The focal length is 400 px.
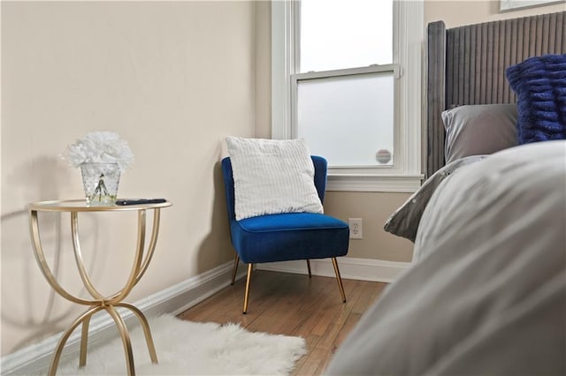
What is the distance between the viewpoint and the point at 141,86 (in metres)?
1.78

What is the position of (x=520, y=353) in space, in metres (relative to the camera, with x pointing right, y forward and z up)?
(0.27, 0.46, -0.19)

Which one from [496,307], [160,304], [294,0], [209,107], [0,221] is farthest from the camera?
[294,0]

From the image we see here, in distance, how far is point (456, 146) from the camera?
1.92 metres

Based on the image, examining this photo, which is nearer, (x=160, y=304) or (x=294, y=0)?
(x=160, y=304)

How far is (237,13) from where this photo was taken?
2.53 metres

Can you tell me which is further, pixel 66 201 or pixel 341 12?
pixel 341 12

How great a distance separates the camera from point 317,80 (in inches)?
106

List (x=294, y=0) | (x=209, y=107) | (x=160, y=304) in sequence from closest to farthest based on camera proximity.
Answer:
(x=160, y=304)
(x=209, y=107)
(x=294, y=0)

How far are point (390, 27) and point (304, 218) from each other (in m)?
1.38

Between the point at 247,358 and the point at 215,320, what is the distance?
460 mm

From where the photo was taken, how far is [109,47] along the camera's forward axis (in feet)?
5.31

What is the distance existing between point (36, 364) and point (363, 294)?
157 centimetres

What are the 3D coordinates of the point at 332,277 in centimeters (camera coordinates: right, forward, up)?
(32, 256, -58)

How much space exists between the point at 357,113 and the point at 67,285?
1911 mm

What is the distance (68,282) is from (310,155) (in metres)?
1.53

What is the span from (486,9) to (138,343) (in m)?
2.43

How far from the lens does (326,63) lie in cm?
267

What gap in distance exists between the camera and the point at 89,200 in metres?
1.31

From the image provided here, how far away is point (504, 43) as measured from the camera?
206 cm

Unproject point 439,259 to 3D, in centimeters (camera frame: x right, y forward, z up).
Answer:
(23, 57, -10)

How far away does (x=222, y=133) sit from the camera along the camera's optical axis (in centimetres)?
238

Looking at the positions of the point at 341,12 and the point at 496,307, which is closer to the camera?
the point at 496,307
